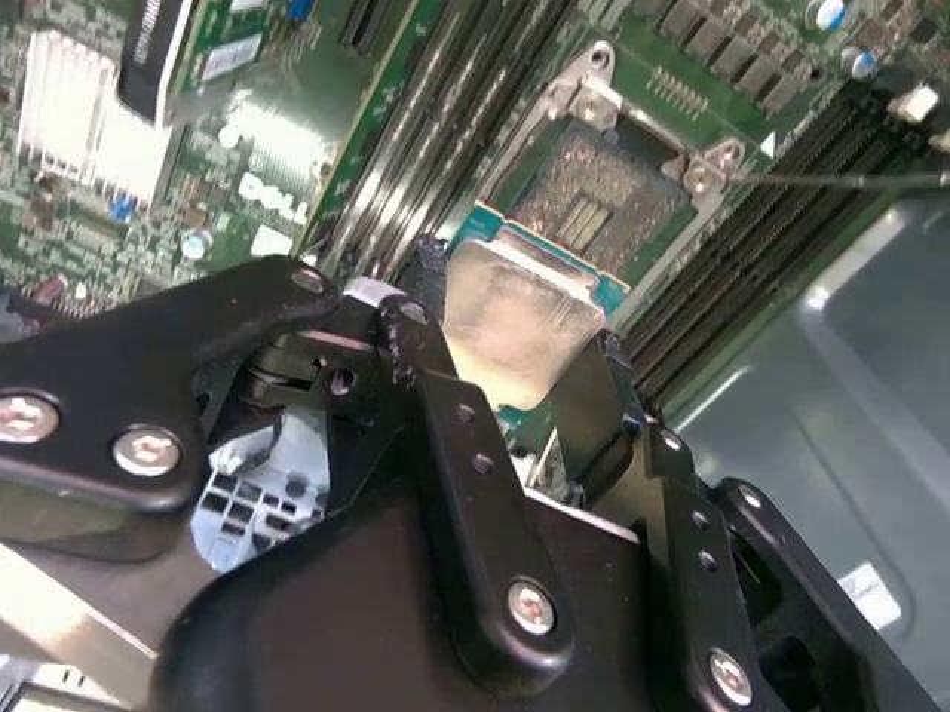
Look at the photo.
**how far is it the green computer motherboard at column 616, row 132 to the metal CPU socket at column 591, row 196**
approx. 2.2 cm

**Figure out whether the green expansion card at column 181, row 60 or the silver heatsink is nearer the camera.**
the green expansion card

